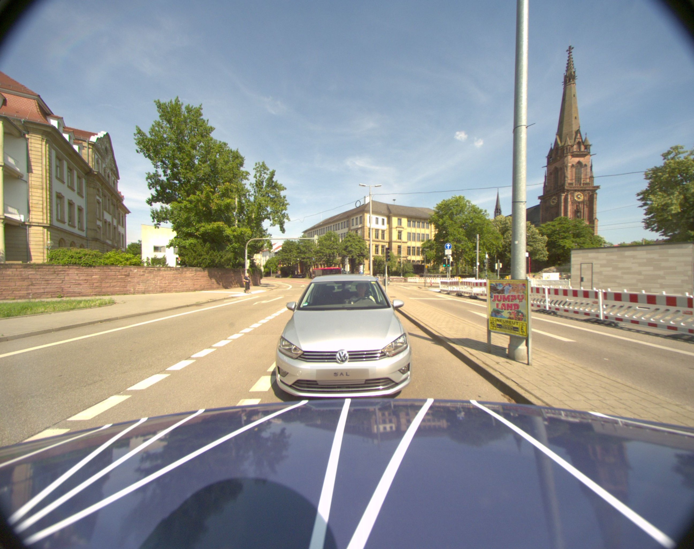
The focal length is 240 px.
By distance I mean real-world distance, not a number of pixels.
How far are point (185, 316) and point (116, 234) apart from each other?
4824 centimetres

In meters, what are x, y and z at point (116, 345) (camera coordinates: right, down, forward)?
(-6.02, 1.78, 6.33)

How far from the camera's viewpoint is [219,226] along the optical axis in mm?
23189

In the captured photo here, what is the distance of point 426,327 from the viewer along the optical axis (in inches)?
272

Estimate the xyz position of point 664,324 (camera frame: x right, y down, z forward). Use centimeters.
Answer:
(1048, 155, 807)

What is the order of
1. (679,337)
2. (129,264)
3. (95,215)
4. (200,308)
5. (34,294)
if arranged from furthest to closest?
(95,215), (129,264), (34,294), (200,308), (679,337)

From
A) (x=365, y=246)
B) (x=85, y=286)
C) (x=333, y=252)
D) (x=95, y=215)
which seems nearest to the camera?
(x=85, y=286)

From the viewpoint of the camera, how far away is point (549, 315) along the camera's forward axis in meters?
9.72

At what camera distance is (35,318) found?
9266 mm

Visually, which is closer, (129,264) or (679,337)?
(679,337)

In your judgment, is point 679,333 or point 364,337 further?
point 679,333

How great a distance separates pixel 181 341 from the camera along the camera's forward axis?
6.63 meters

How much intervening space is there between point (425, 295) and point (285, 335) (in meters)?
18.0

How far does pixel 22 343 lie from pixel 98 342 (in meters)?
2.16

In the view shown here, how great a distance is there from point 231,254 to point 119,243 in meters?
35.4

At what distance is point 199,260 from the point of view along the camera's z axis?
2358 centimetres

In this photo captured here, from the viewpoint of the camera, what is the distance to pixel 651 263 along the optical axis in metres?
10.7

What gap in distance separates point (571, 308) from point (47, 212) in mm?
42406

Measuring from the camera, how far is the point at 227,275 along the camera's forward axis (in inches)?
1077

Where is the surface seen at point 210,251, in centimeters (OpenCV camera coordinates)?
(-1392, -262, 2454)

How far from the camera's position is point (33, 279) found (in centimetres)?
1508

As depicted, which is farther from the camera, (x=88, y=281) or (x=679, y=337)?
(x=88, y=281)

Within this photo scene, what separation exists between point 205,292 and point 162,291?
3562mm
